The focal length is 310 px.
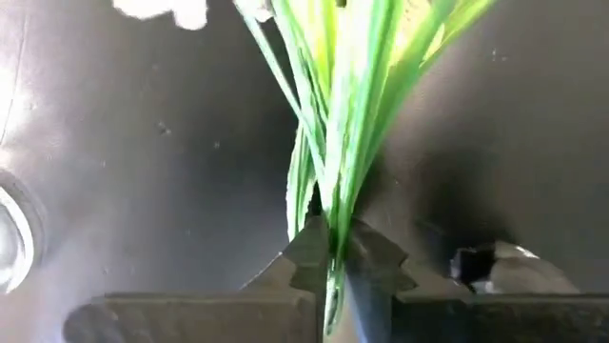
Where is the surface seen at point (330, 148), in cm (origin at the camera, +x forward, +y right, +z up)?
(9.5, 0.7, 0.8)

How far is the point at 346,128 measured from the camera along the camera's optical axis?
0.304 feet

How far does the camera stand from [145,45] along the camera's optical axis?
96 millimetres

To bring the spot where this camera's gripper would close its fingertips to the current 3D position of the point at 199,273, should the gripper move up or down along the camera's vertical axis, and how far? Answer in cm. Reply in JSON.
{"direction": "down", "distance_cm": 2.1}

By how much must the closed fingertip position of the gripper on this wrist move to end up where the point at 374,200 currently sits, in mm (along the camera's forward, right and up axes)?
(1, 14, 10)

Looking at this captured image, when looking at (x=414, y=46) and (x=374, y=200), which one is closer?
(x=414, y=46)

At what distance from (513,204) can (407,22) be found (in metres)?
0.07

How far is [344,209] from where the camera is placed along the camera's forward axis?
0.10 meters

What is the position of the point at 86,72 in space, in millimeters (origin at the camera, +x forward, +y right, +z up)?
(99, -72, 33)

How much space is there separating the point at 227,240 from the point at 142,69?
0.217ft

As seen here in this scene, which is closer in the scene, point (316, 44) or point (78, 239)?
point (316, 44)

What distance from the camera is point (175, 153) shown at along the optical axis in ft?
0.35

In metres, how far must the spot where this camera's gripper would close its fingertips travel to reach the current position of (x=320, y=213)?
0.008

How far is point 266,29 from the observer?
0.09 meters

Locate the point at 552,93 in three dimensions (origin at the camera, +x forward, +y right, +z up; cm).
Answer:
(9.7, 7.8, 2.6)

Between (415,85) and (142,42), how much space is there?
0.285 feet

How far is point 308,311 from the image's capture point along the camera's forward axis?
35 mm

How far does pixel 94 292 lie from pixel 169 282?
33 mm

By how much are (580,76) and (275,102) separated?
96 millimetres

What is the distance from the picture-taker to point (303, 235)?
0.09 metres

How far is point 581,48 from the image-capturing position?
0.09m

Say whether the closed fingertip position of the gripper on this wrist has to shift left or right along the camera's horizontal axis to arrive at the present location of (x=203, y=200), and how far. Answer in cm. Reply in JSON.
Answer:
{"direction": "left", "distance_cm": 4.8}

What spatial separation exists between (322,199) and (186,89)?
57 mm

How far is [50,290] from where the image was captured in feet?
0.41
